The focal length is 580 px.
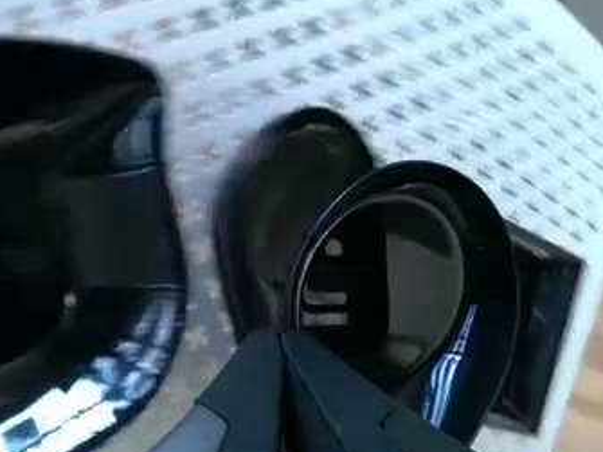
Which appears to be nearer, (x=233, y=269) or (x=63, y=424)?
(x=63, y=424)

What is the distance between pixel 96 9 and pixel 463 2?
0.422 ft

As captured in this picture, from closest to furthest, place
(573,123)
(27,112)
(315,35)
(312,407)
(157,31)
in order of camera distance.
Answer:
(312,407) → (27,112) → (157,31) → (315,35) → (573,123)

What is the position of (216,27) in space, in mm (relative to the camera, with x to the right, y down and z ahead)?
(-23, -53, 159)

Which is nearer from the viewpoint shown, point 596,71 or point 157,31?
point 157,31

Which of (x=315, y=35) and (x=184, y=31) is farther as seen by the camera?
(x=315, y=35)

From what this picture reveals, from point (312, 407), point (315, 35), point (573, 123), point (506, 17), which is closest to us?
point (312, 407)

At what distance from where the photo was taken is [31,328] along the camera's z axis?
0.125 m

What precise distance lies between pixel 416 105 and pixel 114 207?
11.5cm

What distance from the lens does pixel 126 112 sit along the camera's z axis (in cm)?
12.4

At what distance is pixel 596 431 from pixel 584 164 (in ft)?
1.386

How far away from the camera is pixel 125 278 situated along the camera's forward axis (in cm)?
13.2

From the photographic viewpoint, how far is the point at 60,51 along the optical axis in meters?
0.112

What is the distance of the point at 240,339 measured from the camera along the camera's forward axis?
0.164 metres

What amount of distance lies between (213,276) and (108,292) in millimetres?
37

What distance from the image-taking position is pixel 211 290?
16.2 cm

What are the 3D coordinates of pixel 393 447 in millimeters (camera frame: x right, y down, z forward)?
(10, 24, 64)

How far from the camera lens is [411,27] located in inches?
7.80

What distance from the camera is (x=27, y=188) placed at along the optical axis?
0.121 metres

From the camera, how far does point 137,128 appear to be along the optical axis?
0.413 ft

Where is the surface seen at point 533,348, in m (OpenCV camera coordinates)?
(0.083, 0.045, 0.220)

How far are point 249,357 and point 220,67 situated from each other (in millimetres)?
97

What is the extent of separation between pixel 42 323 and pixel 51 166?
3.6cm
